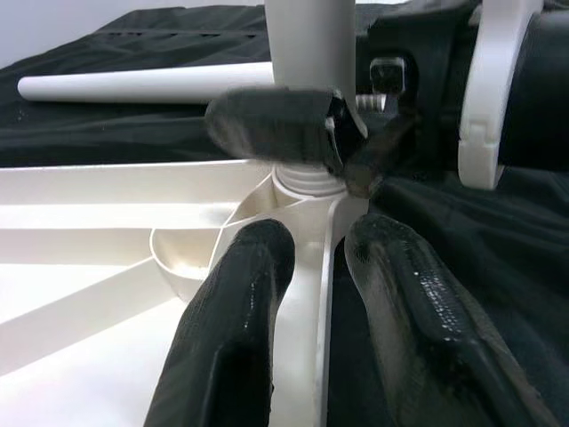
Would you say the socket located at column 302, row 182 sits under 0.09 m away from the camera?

No

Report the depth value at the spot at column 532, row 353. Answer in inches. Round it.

It's about 6 in away.

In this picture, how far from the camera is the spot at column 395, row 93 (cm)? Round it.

Maybe 12 cm.

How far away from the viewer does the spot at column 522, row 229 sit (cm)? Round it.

About 20 cm from the camera.

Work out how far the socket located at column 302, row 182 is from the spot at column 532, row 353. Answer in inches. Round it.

Close to 5 in.

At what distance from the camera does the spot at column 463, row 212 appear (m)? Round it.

0.21 m from the camera.

